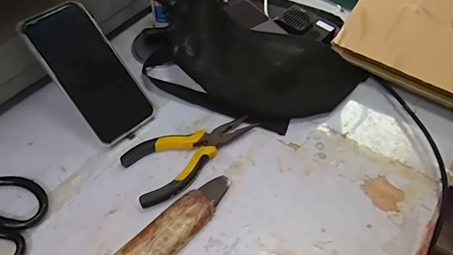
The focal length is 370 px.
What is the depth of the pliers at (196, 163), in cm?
41.7
